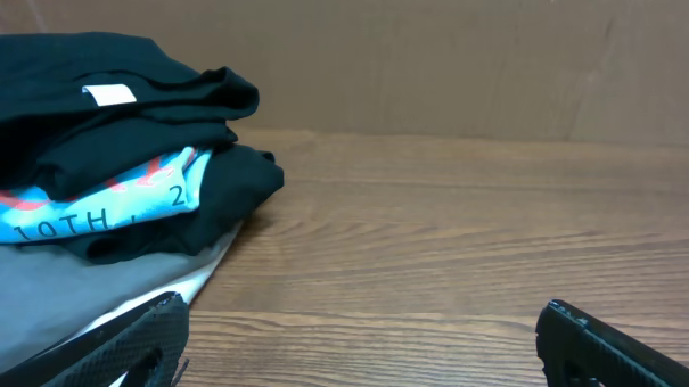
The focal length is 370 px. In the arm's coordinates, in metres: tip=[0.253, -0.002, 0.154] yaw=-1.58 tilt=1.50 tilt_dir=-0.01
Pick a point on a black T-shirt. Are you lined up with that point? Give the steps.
Black T-shirt: at (103, 103)
Where the gripper would land if lowered straight down: below the picture
Offset right in the picture ≈ -0.191 m
Offset up in the picture ≈ 0.194 m
Picture right, in the arm's axes = (cos(yaw), sin(yaw)) = (cos(-1.58), sin(-1.58)) = (-0.009, -1.000)
Picture up, in the arm's axes = (-sin(yaw), cos(yaw)) = (1.000, -0.009)
Move = offset right × picture right + offset up × picture up = -0.191 × (-0.009, -1.000) + 0.194 × (1.000, -0.009) = (0.196, 0.189) m
Goal = tip + move = (0.253, -0.002) + (0.196, 0.189) = (0.449, 0.187) m
Length of the move = √(0.196² + 0.189²) = 0.272 m
Lined up (within 0.02 m)? 0.272 ≥ 0.02, so no
